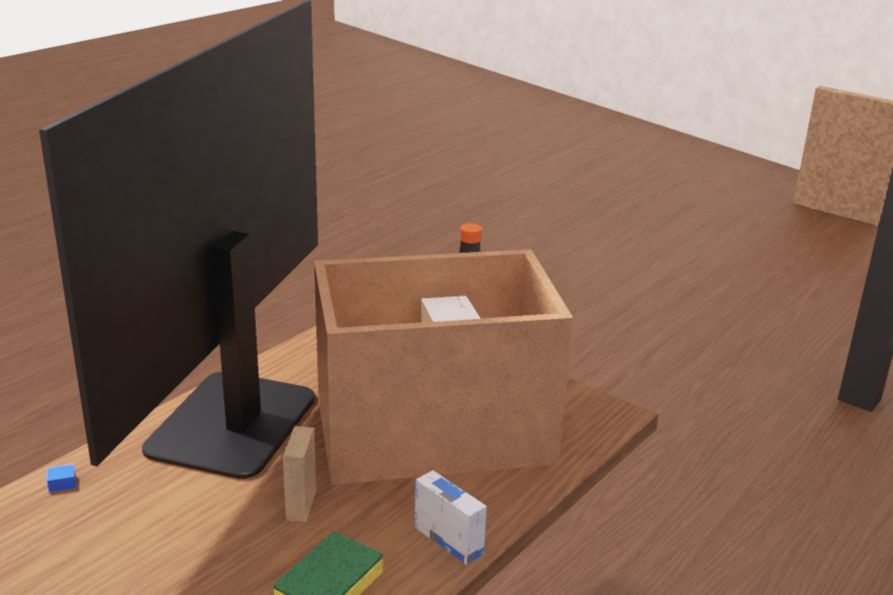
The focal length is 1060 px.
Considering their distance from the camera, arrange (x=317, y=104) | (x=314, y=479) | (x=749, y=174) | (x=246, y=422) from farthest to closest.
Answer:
(x=317, y=104) > (x=749, y=174) > (x=246, y=422) > (x=314, y=479)

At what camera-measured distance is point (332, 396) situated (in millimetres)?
1282

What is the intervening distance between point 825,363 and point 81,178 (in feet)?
8.30

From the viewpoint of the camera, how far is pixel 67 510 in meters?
1.28

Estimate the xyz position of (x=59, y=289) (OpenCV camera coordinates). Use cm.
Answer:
(-122.2, -2.5, 333.7)

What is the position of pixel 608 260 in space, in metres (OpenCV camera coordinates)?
(0.560, -0.127, 3.647)

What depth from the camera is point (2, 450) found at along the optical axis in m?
2.58

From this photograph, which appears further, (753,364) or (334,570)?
(753,364)

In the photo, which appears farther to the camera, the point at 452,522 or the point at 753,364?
the point at 753,364

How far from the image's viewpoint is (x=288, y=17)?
141.3 cm

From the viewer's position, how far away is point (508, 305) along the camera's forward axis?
148.8 cm

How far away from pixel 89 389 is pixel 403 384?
0.37 m

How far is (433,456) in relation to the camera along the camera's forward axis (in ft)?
4.43

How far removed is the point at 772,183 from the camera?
14.290 feet

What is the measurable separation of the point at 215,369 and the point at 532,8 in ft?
10.40

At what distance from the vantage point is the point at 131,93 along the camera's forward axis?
1080 millimetres

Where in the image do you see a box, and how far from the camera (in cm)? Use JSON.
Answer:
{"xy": [299, 473], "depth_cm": 124.3}

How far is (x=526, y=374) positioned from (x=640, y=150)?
11.552 ft
